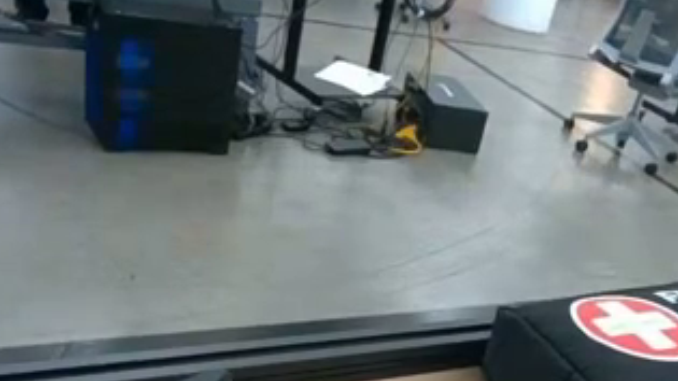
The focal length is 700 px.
nearer to lens (pixel [41, 41] / pixel [145, 231]): pixel [145, 231]
depth reading for pixel [164, 244]: 2.15 metres
viewer distance to pixel [181, 188]: 2.50 metres
additional distance pixel [397, 140] beyond pixel [199, 39]: 0.54 metres
measured depth of pixel [586, 190]: 3.19 metres
measured distance pixel [181, 188] to pixel [397, 140]: 1.10 metres
